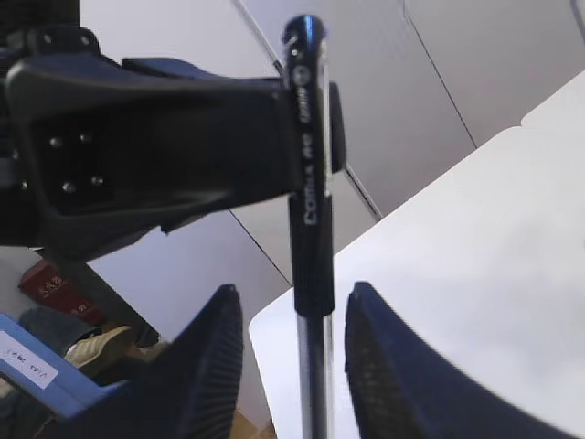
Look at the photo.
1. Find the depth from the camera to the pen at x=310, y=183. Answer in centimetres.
~9.1 cm
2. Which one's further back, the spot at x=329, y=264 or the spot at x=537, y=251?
The spot at x=537, y=251
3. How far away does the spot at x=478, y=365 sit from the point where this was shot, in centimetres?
~49.1 cm
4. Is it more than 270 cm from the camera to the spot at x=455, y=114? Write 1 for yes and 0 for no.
0
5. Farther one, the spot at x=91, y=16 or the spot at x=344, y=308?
The spot at x=91, y=16
